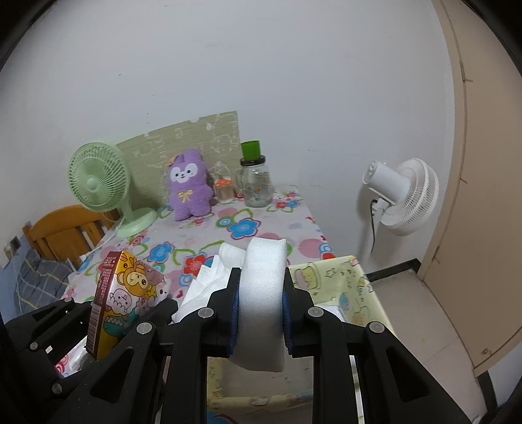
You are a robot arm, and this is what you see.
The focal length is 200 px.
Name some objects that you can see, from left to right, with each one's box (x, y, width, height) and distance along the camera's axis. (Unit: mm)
- green desk fan: [68, 142, 89, 96]; 403 mm
- purple plush toy: [166, 149, 47, 72]; 559 mm
- yellow storage bin: [207, 256, 186, 157]; 247 mm
- small orange-lidded jar: [214, 177, 21, 27]; 602 mm
- glass jar: [236, 155, 38, 52]; 543 mm
- white fan: [362, 158, 77, 78]; 519 mm

